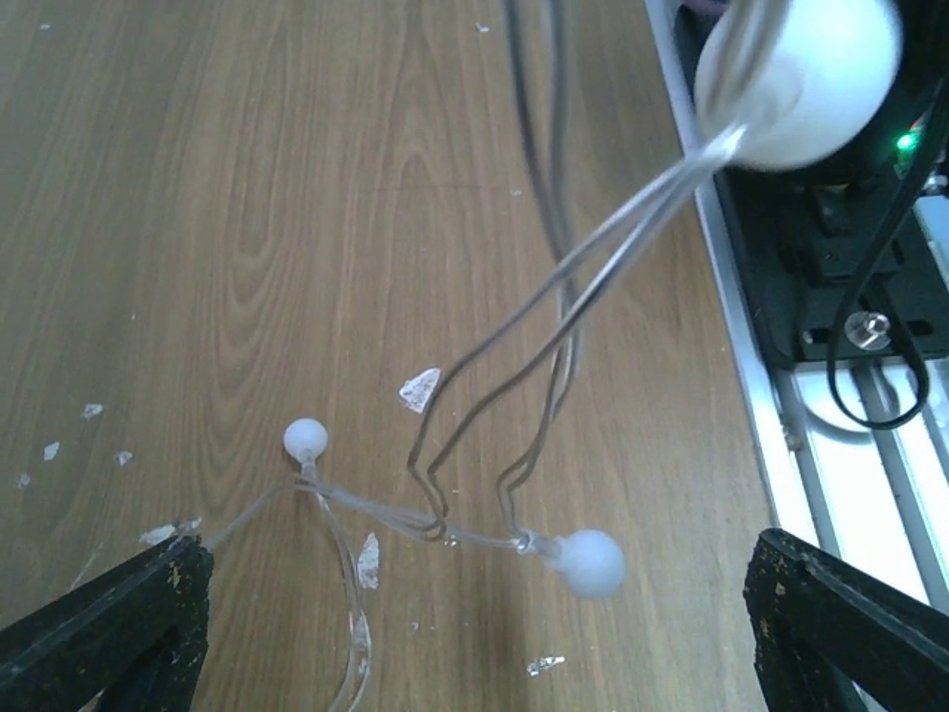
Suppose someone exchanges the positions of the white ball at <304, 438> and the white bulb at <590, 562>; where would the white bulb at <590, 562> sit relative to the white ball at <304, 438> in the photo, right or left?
left
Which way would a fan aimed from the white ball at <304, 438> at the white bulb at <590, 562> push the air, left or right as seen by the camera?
right
